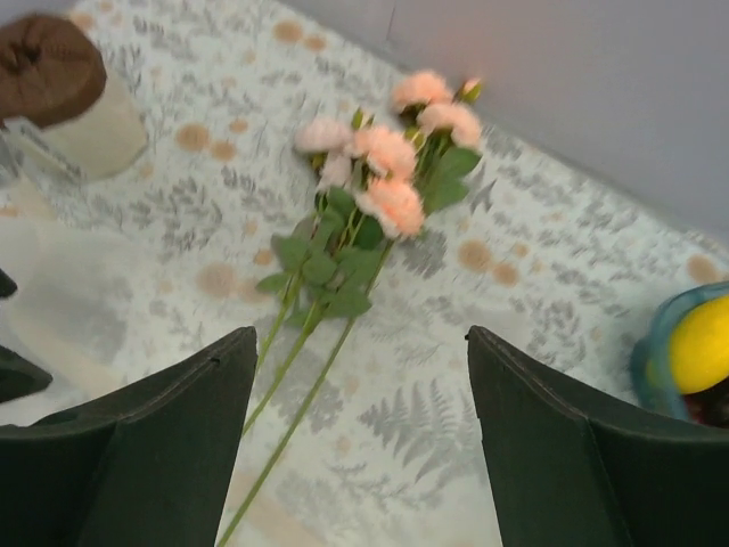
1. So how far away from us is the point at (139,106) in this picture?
0.530m.
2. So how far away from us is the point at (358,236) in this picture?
0.457m.
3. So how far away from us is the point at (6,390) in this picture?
0.243m.
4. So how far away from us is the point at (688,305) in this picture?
0.437m.
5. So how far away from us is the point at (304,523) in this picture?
0.408m.
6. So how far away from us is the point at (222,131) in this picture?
0.532m.
